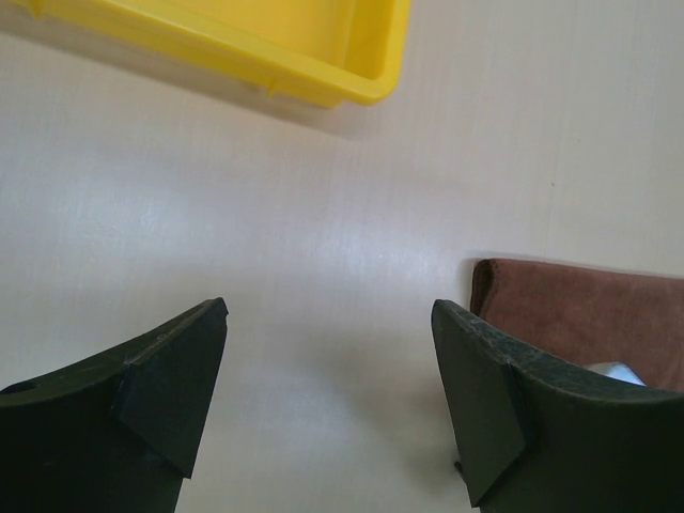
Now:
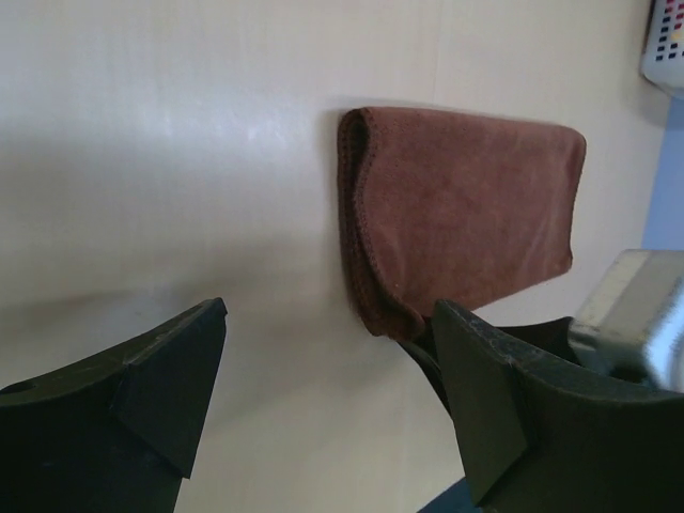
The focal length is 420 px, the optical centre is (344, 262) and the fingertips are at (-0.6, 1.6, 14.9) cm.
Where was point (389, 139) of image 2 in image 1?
[509, 280]
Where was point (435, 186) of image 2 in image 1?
[549, 318]
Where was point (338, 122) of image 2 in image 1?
[474, 268]
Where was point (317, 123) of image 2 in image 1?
[458, 268]
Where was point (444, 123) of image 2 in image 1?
[556, 272]
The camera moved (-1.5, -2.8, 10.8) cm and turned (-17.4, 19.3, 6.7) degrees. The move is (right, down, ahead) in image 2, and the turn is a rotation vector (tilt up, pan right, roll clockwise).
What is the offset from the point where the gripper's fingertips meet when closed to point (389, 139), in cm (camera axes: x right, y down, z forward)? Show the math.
Match in image 1: (509, 280)
Lens distortion: small
Without the rotation = (509, 280) rotated by (17.4, -19.3, -6.7) degrees = (356, 141)
Shift in x = 356 - 389 = -33 px
Pixels from centre = 356 - 344 = 12 px
Depth = (focal length · move right - pixels from centre · move ahead) / shift = (420 · (-1.5) - 12 · 10.8) / (-33) = (-630 - 129.6) / (-33) = -759.6 / (-33) = 23.0 cm
Right of the camera = (x - centre x) · depth / focal length = (389 - 344) · 23.0 / 420 = 2.5 cm
Down from the camera = (y - centre y) · depth / focal length = (139 - 262) · 23.0 / 420 = -6.7 cm
Offset = (right, down, depth) - fingertips = (2.5, -6.7, 23.0) - (-0.6, 1.6, 14.9) = (3.1, -8.3, 8.1) cm
Between the fingers? no
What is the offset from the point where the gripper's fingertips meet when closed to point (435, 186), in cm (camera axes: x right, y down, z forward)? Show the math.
Match in image 1: (549, 318)
Lens distortion: small
Without the rotation = (549, 318) rotated by (17.4, -19.3, -6.7) degrees = (392, 175)
Shift in x = 392 - 435 = -43 px
Pixels from centre = 392 - 344 = 48 px
Depth = (focal length · move right - pixels from centre · move ahead) / shift = (420 · (-1.5) - 48 · 10.8) / (-43) = (-630 - 518.4) / (-43) = -1148.4 / (-43) = 26.7 cm
Right of the camera = (x - centre x) · depth / focal length = (435 - 344) · 26.7 / 420 = 5.8 cm
Down from the camera = (y - centre y) · depth / focal length = (186 - 262) · 26.7 / 420 = -4.8 cm
Offset = (right, down, depth) - fingertips = (5.8, -4.8, 26.7) - (-0.6, 1.6, 14.9) = (6.4, -6.4, 11.8) cm
Between the fingers? no
